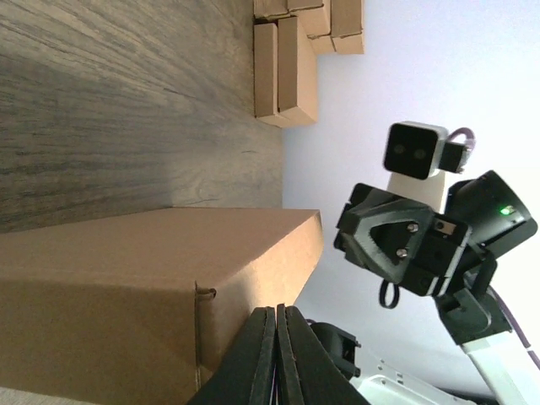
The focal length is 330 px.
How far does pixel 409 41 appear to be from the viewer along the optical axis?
64.3 centimetres

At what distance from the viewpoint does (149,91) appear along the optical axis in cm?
25.9

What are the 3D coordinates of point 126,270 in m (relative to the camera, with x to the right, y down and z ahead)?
(-0.038, 0.017, 0.086)

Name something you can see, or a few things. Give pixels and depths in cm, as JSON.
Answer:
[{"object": "box", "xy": [126, 287], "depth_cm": 7.5}]

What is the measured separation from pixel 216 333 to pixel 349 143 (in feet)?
2.197

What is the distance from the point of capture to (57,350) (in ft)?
0.267

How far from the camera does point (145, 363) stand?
0.074 metres

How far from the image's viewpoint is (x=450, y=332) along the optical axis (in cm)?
34.7

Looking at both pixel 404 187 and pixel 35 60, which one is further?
pixel 404 187

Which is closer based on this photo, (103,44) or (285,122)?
(103,44)

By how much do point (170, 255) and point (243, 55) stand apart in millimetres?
418

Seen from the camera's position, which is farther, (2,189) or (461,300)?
(461,300)

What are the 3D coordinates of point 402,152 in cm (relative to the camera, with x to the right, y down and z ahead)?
(10.8, -4.4, 27.4)

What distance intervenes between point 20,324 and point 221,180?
1.043ft

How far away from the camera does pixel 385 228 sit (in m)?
0.261

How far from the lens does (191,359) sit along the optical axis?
71 millimetres

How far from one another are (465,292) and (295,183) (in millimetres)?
463

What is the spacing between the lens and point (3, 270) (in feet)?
0.297
